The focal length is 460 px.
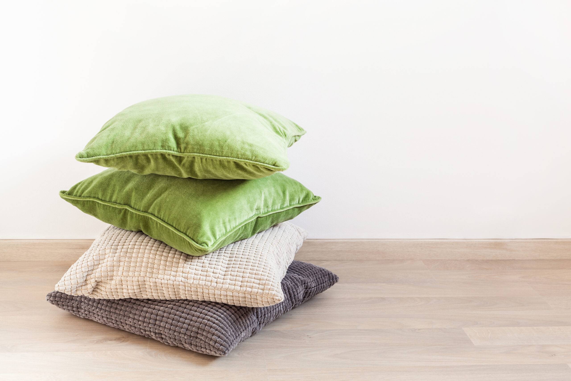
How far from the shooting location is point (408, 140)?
140 cm

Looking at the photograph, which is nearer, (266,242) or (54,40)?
(266,242)

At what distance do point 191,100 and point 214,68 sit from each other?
12.9 inches

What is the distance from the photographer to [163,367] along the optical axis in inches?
35.6

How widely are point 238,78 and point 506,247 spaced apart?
3.32ft

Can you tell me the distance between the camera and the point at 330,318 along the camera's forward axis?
1.10 m

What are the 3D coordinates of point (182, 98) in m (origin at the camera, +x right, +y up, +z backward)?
(-0.23, 0.21, -1.05)

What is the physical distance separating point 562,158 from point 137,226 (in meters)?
1.29

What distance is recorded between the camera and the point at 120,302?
40.8 inches

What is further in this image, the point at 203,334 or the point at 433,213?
the point at 433,213

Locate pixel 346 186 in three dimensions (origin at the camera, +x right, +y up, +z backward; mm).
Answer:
(190, 11, -1428)

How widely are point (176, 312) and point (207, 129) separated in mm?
390

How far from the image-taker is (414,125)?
1.39 meters

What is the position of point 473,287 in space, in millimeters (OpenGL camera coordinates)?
(531, -273, -1300)

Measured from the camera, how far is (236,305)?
0.96m

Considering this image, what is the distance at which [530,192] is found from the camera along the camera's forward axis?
1475mm

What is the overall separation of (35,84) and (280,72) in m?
0.70

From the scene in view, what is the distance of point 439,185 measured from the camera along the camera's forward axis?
1.45 metres

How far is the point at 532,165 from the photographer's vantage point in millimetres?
1453

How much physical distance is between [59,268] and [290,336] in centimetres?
77

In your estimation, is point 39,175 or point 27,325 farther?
point 39,175
